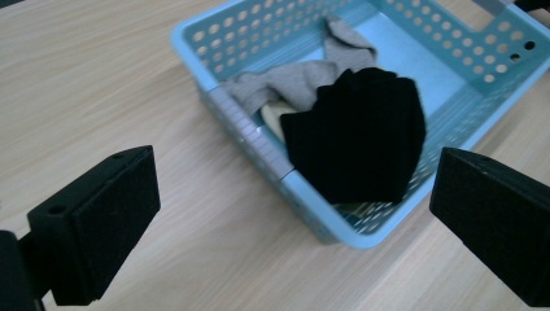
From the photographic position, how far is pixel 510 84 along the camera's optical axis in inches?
10.67

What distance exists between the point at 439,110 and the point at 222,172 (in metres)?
0.247

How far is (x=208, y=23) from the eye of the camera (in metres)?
0.230

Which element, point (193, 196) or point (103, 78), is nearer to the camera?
point (193, 196)

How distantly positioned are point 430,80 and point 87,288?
36.9cm

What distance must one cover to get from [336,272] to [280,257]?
49 millimetres

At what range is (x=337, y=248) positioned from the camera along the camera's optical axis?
0.799 ft

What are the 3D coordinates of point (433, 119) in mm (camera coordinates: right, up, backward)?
(174, 39, -307)

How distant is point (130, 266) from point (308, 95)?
0.217m

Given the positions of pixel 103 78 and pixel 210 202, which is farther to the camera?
pixel 103 78

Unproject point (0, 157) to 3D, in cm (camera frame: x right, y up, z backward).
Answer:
(-23.9, -0.1, -24.3)

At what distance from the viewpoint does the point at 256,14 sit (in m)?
0.259

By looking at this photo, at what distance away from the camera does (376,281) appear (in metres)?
0.236

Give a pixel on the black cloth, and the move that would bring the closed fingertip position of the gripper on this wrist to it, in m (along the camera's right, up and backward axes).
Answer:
(356, 132), offset (0.051, 0.019, -0.100)

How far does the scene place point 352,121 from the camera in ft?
0.698

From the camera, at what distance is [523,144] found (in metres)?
0.313

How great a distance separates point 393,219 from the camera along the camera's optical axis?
17.1 centimetres

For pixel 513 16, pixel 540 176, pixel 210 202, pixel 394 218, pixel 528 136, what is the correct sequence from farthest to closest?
pixel 528 136, pixel 540 176, pixel 513 16, pixel 210 202, pixel 394 218
